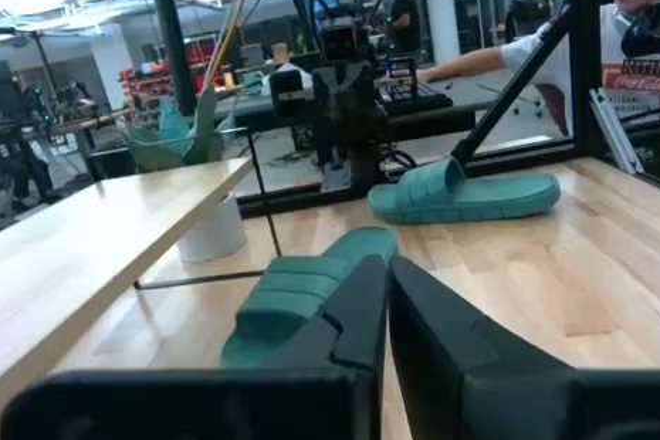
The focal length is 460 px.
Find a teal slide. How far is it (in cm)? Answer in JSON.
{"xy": [435, 198], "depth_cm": 58.6}
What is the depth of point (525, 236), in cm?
51.7
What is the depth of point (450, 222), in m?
0.583
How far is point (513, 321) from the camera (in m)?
0.389
